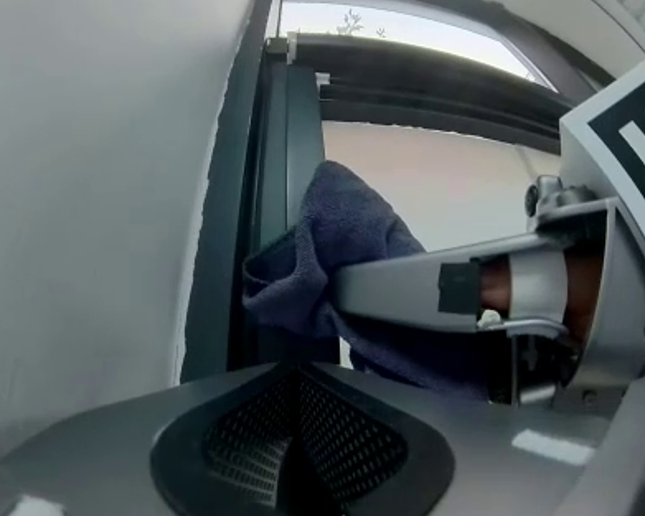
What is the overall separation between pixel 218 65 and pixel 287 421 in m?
0.286

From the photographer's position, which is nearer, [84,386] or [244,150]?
[84,386]

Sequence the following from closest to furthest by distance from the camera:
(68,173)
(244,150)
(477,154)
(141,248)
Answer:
(68,173) → (141,248) → (244,150) → (477,154)

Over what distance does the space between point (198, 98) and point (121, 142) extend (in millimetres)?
104

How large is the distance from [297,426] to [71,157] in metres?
0.136

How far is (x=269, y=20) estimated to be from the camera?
0.301 meters

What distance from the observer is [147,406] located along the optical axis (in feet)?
0.186

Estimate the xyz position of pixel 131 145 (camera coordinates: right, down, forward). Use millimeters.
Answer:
(-84, -50, 85)

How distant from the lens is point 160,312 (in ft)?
0.370

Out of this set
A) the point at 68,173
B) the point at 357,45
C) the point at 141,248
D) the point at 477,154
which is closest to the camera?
the point at 68,173

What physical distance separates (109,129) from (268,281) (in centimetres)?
11.2

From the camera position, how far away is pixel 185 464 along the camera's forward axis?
0.134 ft

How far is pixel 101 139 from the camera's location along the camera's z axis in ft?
0.218

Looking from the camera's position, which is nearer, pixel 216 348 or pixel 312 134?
pixel 216 348

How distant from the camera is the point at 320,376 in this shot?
94 millimetres

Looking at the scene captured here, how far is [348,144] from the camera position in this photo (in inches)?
12.69

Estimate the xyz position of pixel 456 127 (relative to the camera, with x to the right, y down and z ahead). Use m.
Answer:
(0.213, -0.199, 0.343)

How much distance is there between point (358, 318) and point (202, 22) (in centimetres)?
25.3

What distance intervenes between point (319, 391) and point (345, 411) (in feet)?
0.051

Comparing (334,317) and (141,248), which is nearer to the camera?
(141,248)

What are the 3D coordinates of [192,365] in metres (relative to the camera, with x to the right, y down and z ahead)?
(-0.073, 0.063, 0.125)

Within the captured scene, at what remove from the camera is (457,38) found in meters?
0.740

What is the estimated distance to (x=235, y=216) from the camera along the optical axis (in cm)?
16.1
